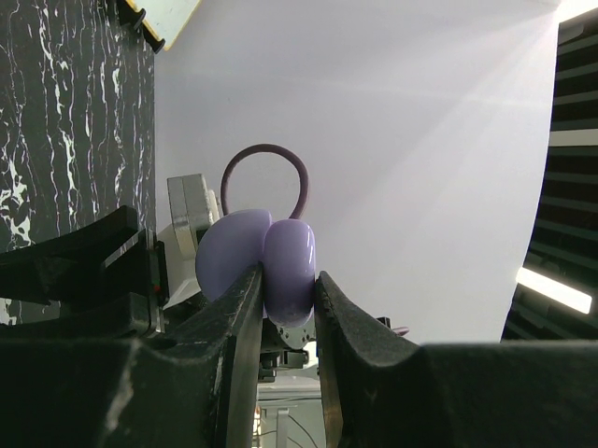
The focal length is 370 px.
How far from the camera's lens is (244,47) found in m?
0.806

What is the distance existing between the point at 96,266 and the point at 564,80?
2.956 m

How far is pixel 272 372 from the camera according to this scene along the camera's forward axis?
1.145 feet

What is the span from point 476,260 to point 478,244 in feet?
0.149

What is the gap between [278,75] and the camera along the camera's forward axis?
0.823m

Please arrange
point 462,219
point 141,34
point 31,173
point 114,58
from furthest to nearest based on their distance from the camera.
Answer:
point 462,219, point 141,34, point 114,58, point 31,173

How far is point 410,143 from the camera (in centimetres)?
87.5

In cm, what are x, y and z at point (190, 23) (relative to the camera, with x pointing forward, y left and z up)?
(78.5, 22.1, 43.9)

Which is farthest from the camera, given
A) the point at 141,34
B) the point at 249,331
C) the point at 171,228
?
the point at 141,34

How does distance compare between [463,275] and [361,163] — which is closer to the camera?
[361,163]

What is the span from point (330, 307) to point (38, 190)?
13.56 inches

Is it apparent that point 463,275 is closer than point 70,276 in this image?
No

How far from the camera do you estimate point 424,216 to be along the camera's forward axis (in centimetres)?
90.9

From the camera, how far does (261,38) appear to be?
80.8 cm

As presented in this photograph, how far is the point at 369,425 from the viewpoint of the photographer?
0.057m

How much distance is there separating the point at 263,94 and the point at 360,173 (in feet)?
0.948

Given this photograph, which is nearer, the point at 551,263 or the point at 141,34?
the point at 141,34

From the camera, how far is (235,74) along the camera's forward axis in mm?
812

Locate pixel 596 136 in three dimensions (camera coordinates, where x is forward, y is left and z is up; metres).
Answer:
(2.044, -1.719, 0.507)

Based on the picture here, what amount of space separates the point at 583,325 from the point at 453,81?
6.824ft

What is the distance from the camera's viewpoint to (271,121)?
83.7cm

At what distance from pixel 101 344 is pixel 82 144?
1.535 ft

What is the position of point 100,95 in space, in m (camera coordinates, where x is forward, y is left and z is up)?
(0.476, 0.252, 0.172)
